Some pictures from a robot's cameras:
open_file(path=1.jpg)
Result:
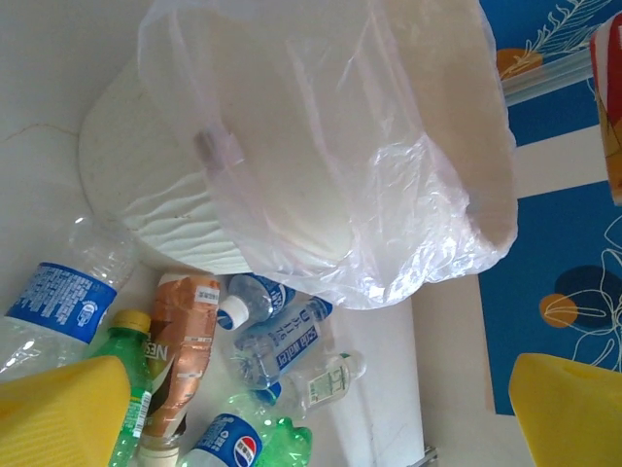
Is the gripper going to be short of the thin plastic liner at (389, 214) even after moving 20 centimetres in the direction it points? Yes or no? no
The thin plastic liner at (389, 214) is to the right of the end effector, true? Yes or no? yes
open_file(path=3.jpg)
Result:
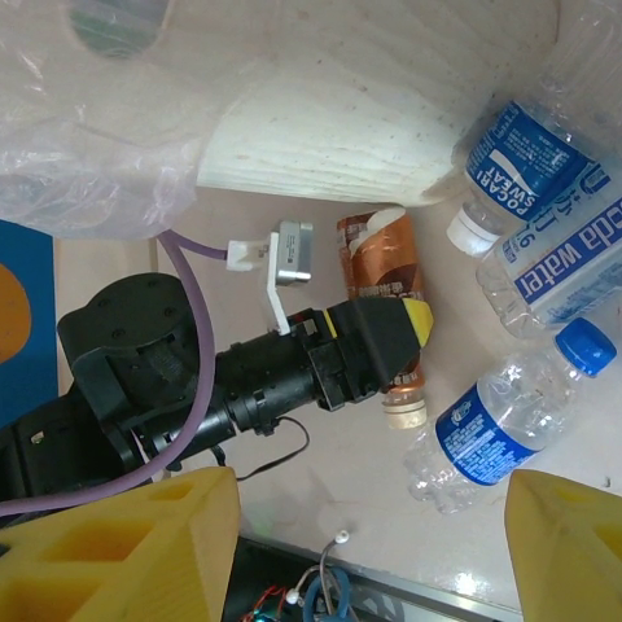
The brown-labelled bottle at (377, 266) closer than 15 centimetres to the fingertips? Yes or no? no
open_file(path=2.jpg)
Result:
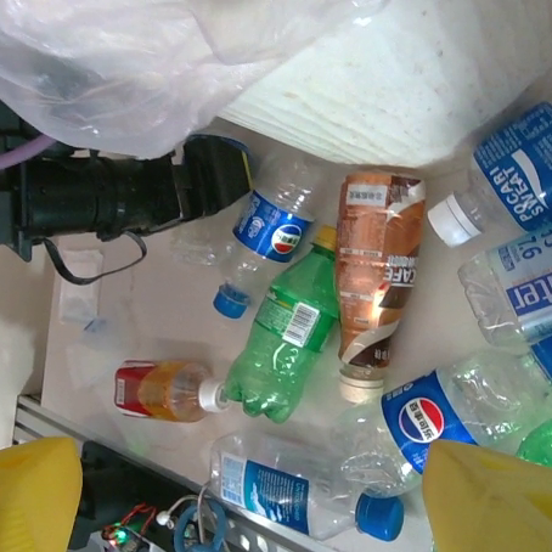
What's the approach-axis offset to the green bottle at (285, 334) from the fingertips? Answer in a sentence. To be level with the green bottle at (285, 334), the gripper must still advance 23.9 centimetres.
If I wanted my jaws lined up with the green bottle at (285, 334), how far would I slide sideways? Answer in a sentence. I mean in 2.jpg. The sideways correction needed to align the end effector with the green bottle at (285, 334) is 2.6 centimetres to the right.
